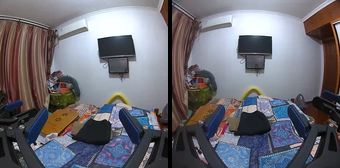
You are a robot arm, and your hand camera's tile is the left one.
quick q: the wooden lap desk seen at (61, 121) farther from cam than the surface at (92, 67)? Yes or no?
No.

closer one? the surface at (18, 110) / the surface at (97, 46)
The surface at (18, 110) is nearer.

Work out which of the surface at (75, 71) and the surface at (93, 34) is closer to the camera.
The surface at (93, 34).

camera to the surface at (58, 108) distance pls
Report lengths in meters.
About 1.89 m from the camera.

Please report the distance between the lens and the surface at (92, 82). Report lengths in meters.
Depth: 1.89 m.

